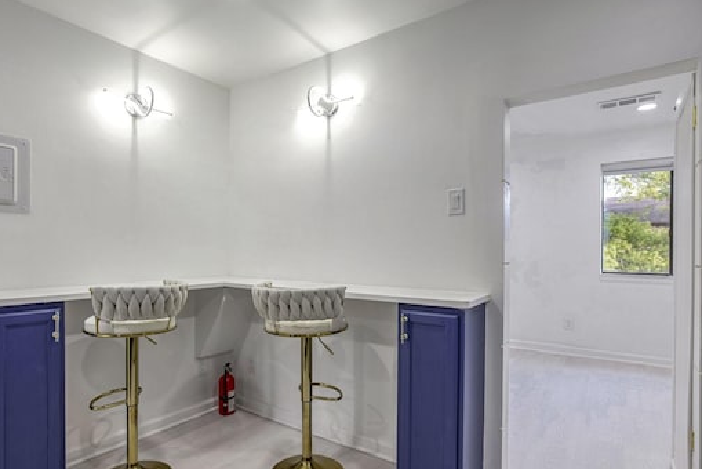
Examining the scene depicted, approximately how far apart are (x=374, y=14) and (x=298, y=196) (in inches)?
45.2

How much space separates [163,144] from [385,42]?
1.53 m

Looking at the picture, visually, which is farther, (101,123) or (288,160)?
(288,160)

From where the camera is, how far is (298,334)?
1.90 metres

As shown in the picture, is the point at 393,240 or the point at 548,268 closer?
the point at 393,240

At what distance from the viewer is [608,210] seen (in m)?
4.77

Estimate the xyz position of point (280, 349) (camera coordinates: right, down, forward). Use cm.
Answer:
(-49, 79, 284)

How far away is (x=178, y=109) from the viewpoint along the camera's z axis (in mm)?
2844

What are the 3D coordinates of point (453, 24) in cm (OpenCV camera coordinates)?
(52, -108, 229)

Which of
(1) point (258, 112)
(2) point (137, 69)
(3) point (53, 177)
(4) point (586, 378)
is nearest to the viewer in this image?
(3) point (53, 177)

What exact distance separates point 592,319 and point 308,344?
384 cm

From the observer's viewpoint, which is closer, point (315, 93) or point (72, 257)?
point (72, 257)

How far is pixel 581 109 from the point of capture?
13.4 feet

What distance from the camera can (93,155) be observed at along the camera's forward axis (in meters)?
2.36

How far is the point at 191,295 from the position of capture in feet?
9.13

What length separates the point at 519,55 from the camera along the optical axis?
2.10 meters

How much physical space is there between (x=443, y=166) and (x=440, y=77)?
47 centimetres

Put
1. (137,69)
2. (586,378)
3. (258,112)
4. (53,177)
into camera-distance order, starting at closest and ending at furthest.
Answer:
(53,177)
(137,69)
(258,112)
(586,378)

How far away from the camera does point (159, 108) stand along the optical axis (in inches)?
107

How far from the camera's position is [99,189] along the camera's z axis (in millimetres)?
2387

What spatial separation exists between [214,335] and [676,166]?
9.27 feet

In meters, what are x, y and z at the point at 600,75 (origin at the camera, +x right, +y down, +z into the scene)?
(1.04, -0.66, 1.90)

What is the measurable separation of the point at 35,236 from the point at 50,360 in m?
0.71
